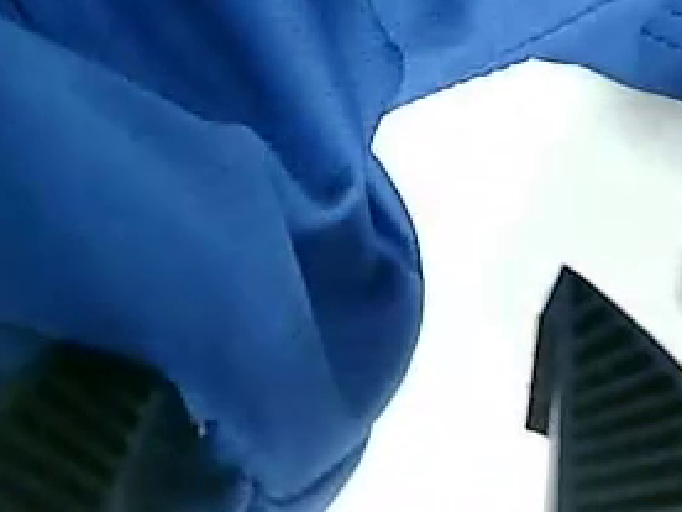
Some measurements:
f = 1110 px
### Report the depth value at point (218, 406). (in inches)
5.1 inches

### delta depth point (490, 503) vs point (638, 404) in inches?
5.3 inches

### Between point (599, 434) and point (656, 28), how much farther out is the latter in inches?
3.3 inches

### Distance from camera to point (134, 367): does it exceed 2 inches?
Yes

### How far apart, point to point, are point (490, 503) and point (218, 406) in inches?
5.1 inches

